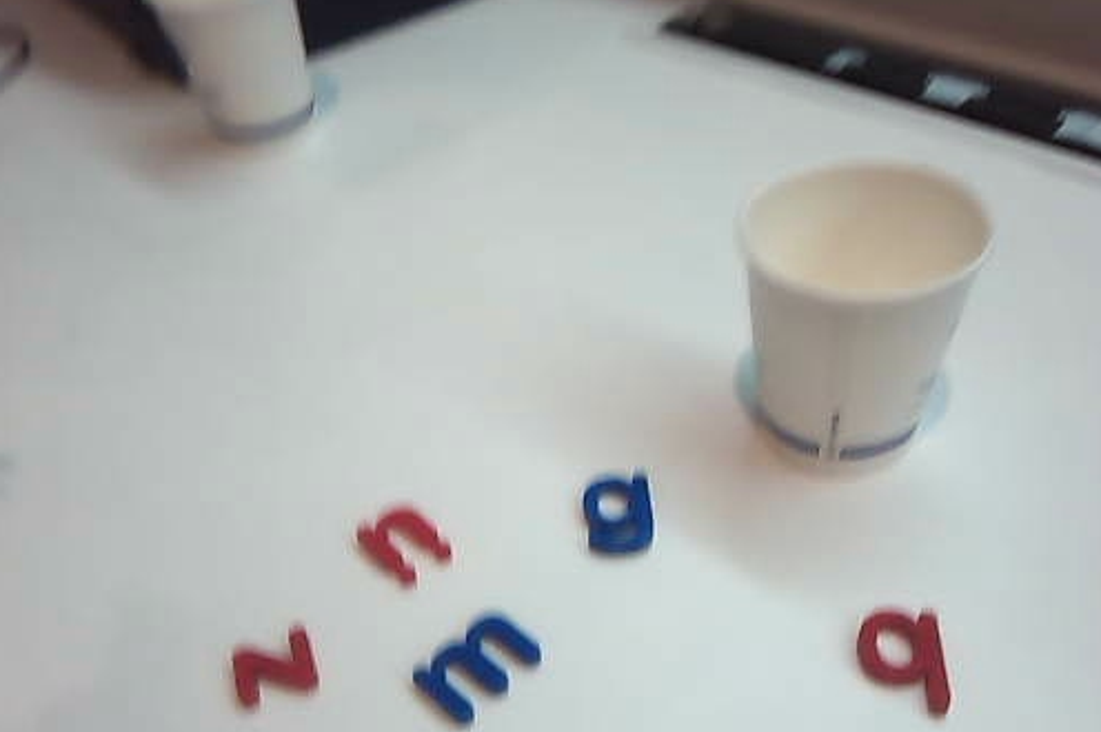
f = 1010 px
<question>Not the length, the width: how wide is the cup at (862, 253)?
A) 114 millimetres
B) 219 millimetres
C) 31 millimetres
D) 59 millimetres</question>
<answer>D) 59 millimetres</answer>
